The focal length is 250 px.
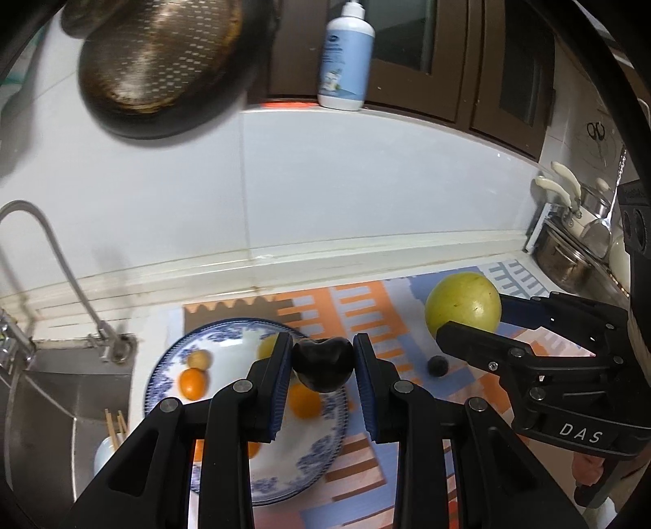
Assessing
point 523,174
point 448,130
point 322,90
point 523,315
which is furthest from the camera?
point 523,174

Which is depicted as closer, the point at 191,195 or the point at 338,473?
the point at 338,473

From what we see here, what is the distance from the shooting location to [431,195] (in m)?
0.369

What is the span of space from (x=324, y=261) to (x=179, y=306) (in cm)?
22.6

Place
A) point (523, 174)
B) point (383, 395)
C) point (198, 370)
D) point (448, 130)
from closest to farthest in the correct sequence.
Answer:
point (383, 395) < point (198, 370) < point (448, 130) < point (523, 174)

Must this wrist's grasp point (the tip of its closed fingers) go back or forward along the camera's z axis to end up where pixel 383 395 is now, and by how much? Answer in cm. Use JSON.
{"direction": "back", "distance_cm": 5.2}

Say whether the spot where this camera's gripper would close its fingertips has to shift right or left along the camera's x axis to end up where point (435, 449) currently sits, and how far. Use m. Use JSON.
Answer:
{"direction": "right", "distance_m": 0.030}

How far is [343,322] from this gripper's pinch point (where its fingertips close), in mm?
204

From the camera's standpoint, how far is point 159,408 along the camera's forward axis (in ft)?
0.205

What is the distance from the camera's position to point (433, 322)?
142mm

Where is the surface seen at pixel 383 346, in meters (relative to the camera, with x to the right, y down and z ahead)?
(0.078, 0.089, 0.305)

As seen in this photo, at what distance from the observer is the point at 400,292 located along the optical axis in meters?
0.382

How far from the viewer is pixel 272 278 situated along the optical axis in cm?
36.5

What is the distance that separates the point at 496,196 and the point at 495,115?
7.31 inches

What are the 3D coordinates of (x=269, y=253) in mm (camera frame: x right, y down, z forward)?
(-76, -33, 354)

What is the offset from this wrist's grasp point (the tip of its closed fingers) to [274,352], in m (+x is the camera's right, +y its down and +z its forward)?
(-0.021, -0.001, -0.025)

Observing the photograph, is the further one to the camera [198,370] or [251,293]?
[251,293]

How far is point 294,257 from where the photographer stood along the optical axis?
362mm

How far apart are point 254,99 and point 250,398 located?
34.0 cm

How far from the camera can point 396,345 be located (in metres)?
0.306

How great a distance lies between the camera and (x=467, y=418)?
6.0 cm

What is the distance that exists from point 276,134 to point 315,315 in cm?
23.6

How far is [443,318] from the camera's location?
134 millimetres

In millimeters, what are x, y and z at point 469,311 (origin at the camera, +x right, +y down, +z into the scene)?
(84, 20, 124)

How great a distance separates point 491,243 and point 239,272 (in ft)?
1.751

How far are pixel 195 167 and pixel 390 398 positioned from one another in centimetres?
29.2
